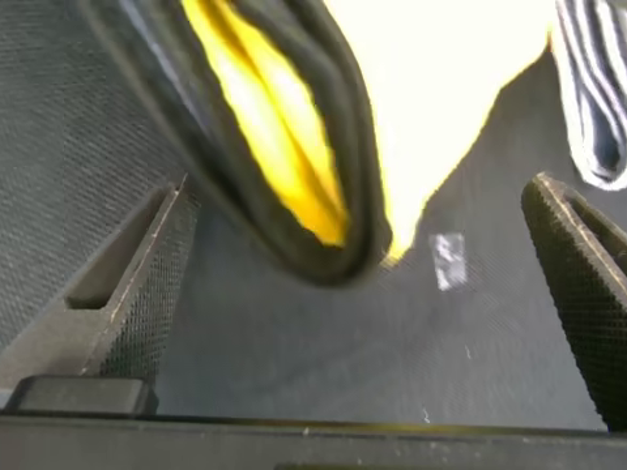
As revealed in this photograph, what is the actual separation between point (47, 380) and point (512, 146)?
218 mm

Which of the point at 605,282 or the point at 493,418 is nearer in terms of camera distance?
the point at 605,282

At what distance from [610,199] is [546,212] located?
19.7 centimetres

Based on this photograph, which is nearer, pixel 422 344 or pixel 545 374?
pixel 422 344

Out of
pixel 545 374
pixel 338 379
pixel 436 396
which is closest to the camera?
pixel 338 379

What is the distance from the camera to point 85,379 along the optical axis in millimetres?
64

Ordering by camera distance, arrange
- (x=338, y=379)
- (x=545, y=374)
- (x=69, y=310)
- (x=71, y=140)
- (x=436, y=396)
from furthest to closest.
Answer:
1. (x=545, y=374)
2. (x=436, y=396)
3. (x=338, y=379)
4. (x=71, y=140)
5. (x=69, y=310)

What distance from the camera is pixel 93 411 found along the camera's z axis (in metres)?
0.061

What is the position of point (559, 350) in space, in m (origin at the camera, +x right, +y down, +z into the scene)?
(0.143, 0.067, 0.246)

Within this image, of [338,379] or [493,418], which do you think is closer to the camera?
[338,379]

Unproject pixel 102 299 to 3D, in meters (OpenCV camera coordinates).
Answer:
(-0.043, 0.013, 0.085)

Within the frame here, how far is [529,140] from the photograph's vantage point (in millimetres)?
220

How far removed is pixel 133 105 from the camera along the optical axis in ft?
0.403

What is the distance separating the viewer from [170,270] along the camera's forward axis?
0.342 ft

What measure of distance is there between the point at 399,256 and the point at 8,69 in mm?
149

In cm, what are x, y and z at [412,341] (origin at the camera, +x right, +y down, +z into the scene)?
(4.4, 4.8, 19.0)

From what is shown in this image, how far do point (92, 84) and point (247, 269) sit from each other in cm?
7.4

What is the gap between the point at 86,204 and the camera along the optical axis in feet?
0.395

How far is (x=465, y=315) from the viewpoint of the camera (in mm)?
206

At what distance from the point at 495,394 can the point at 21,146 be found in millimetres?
232

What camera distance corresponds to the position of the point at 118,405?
0.062 m

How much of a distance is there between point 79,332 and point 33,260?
56 mm

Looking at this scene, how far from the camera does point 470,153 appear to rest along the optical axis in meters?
0.200
